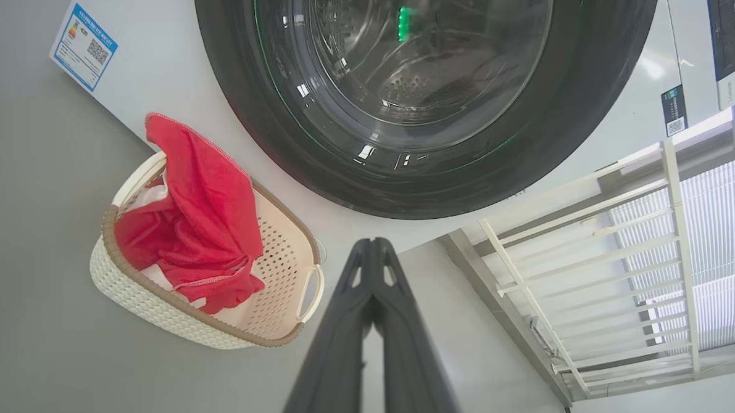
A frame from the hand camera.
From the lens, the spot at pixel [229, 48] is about 0.35 m away.
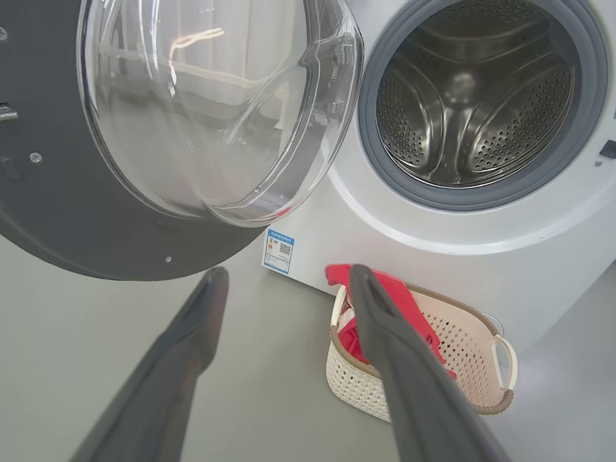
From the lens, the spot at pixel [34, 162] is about 0.21 m away.
